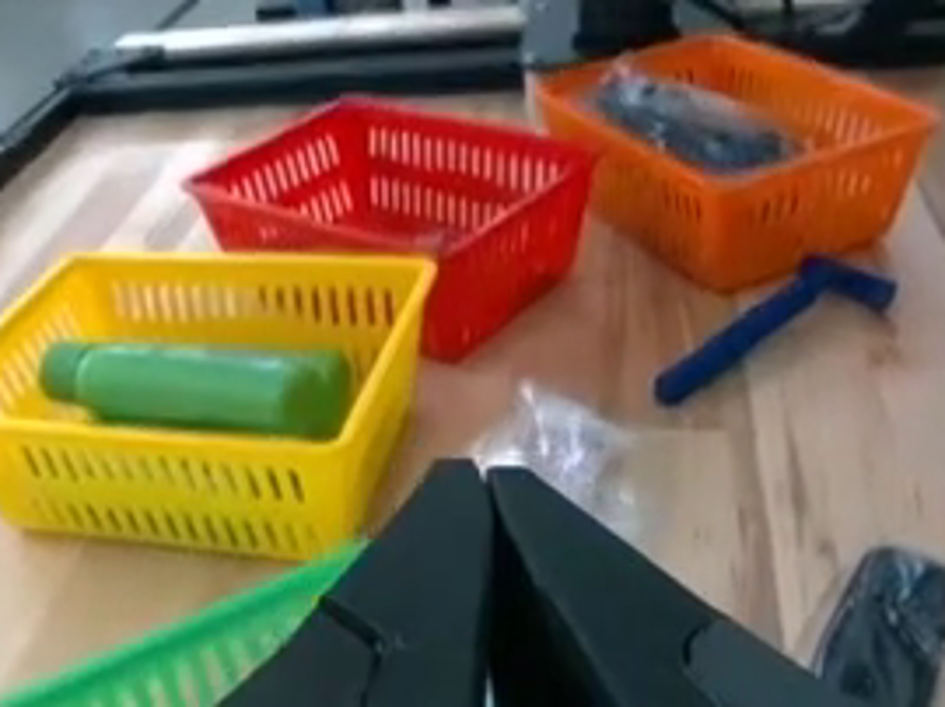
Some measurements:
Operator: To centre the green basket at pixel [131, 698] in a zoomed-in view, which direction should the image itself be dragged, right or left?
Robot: Right.
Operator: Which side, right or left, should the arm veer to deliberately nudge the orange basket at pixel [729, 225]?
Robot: Right.
